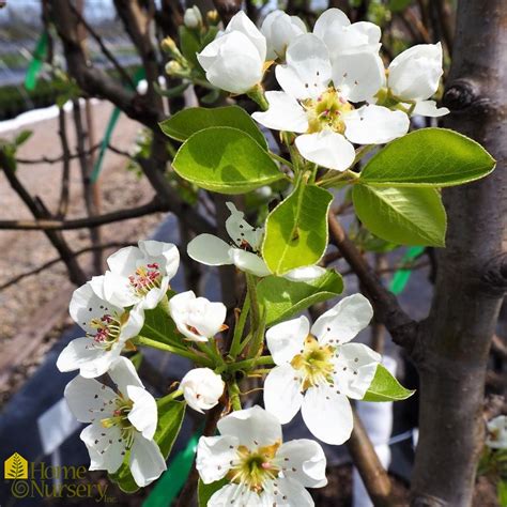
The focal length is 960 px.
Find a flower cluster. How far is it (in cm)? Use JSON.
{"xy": [326, 81], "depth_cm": 25.3}
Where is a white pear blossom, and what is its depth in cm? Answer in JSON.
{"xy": [329, 103], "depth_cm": 25.3}
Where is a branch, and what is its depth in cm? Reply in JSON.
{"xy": [375, 290], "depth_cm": 34.5}
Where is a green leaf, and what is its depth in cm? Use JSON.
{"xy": [428, 160], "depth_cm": 24.3}
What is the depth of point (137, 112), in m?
0.40
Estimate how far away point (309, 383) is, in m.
0.25
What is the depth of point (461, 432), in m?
0.33
